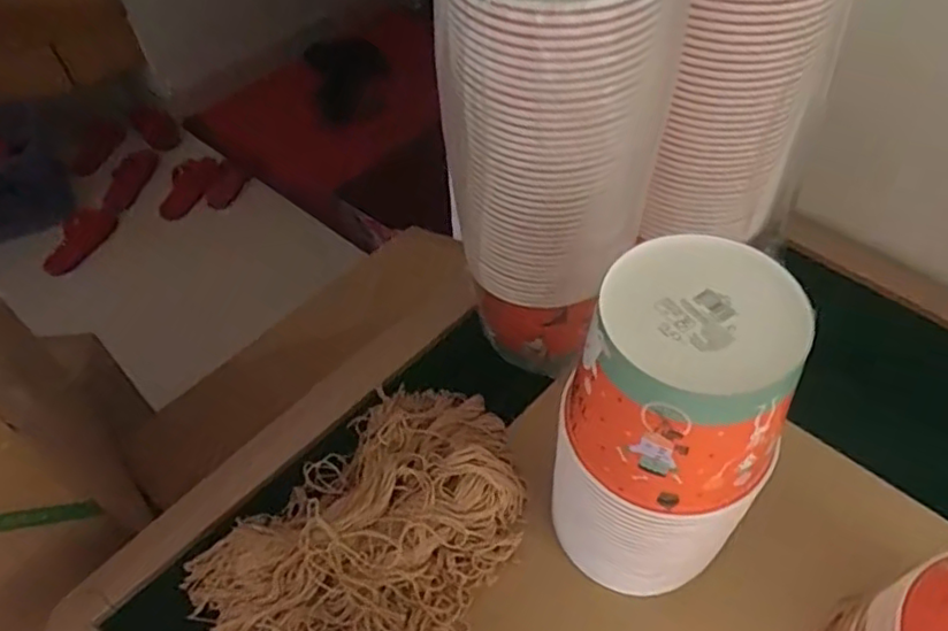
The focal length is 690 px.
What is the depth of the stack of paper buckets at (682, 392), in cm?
52.9
